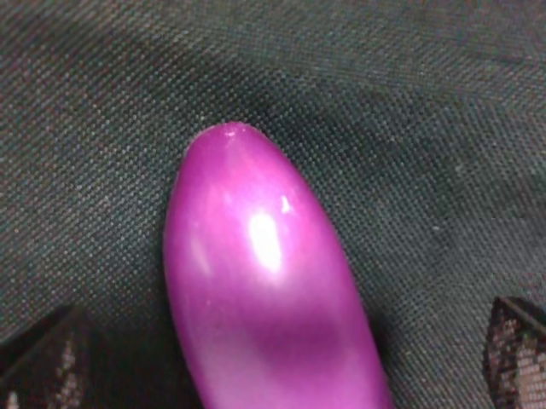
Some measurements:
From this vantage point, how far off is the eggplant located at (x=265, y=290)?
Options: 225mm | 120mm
120mm
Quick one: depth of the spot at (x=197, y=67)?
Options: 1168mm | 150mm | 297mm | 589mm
150mm
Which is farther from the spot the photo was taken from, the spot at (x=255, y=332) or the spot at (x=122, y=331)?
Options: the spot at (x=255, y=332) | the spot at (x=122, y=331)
the spot at (x=122, y=331)
